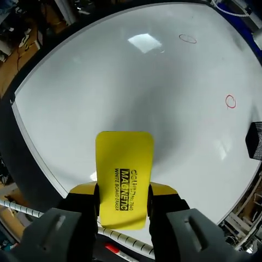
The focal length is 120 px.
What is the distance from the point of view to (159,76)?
16.0 centimetres

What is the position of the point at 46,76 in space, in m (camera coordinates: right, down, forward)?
(-0.153, -0.103, 0.152)

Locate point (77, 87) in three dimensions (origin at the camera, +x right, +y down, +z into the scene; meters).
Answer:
(-0.082, -0.068, 0.154)

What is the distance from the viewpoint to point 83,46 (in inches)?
6.11

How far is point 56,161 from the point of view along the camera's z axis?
5.96 inches

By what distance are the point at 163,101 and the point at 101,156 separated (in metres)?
0.119

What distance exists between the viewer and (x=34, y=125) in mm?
150

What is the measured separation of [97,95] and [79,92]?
0.031 metres

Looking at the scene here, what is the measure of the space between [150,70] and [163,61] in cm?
3.0

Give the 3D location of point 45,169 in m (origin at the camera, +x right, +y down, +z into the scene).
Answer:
(-0.147, 0.067, 0.150)

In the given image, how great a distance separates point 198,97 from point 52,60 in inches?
10.82

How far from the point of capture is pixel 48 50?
0.498 ft

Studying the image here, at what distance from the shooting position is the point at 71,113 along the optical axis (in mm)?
154

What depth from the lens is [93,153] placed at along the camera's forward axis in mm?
155

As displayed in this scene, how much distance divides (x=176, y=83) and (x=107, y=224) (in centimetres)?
20.9

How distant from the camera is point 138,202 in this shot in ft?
0.287

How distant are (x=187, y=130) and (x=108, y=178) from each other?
134 mm

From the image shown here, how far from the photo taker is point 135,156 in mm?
90
